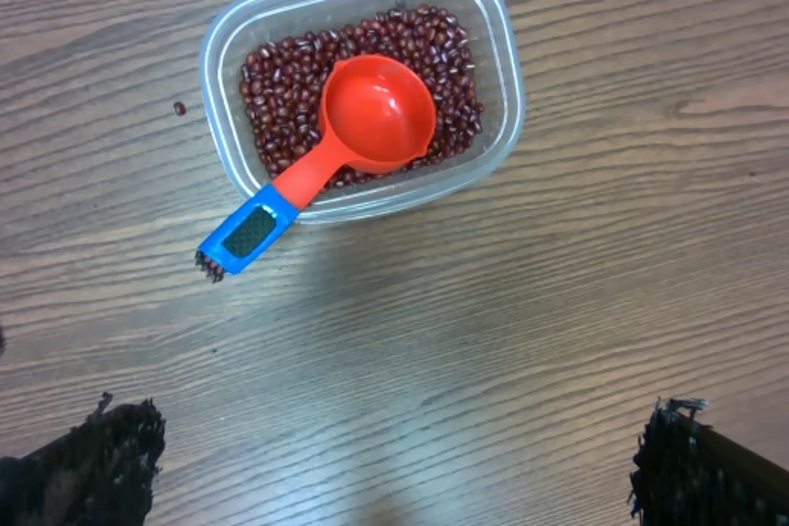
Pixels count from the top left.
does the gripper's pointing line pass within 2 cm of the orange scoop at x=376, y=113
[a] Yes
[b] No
[b] No
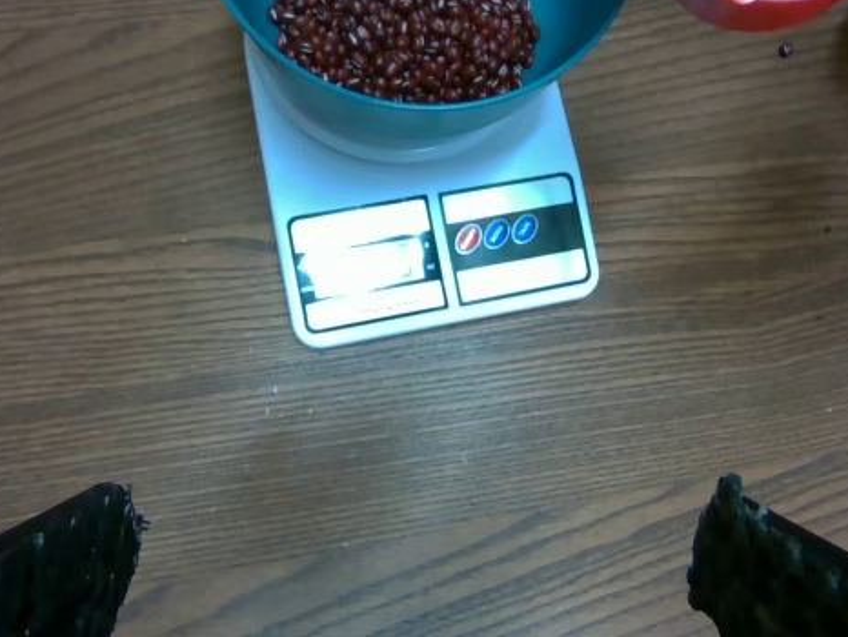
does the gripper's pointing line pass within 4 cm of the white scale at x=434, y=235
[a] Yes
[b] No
[a] Yes
